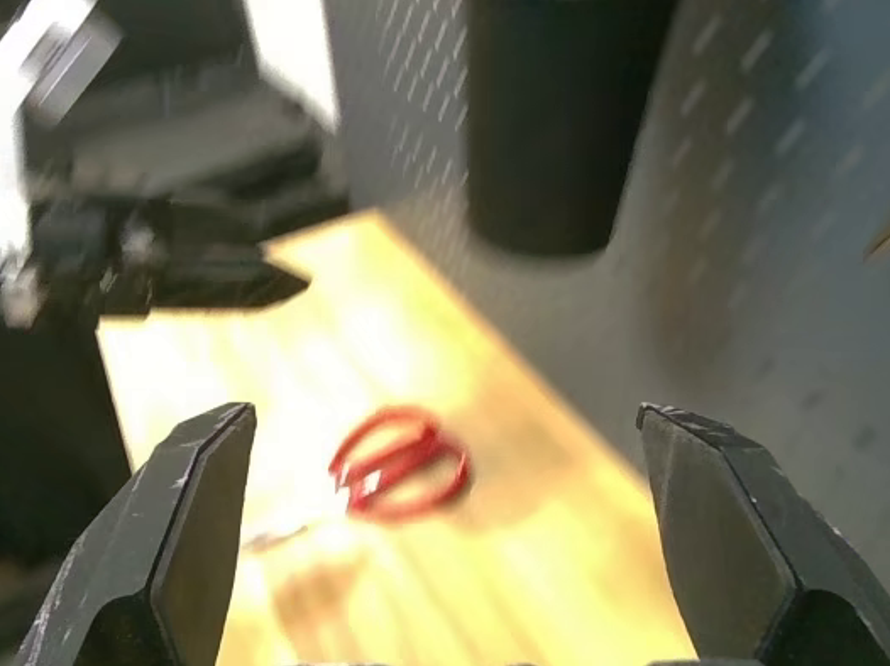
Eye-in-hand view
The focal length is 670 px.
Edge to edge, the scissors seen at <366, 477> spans 8.2 centimetres.
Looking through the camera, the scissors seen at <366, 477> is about 44.8 centimetres away.
